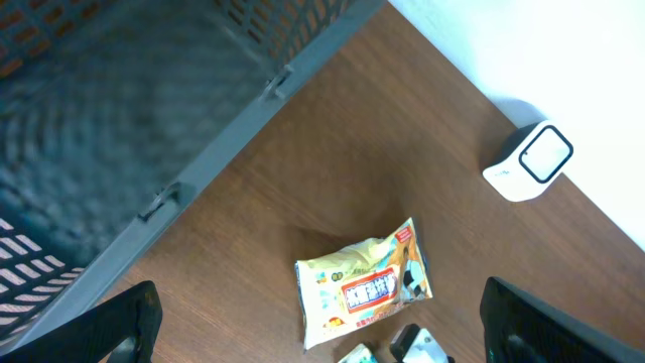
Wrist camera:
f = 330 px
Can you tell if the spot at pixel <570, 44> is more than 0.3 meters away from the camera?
Yes
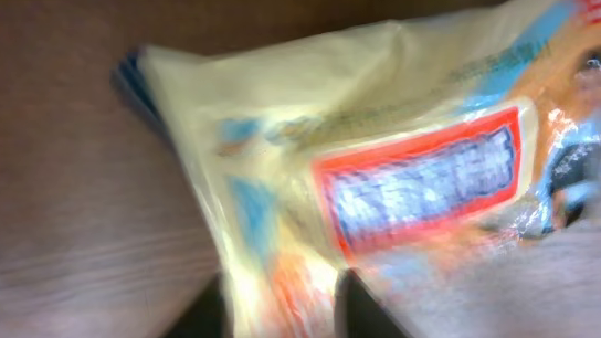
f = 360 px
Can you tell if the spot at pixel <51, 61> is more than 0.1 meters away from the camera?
Yes
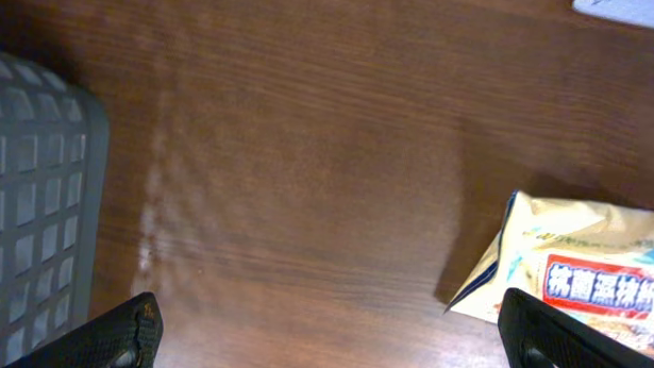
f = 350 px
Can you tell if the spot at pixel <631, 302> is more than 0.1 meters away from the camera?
Yes
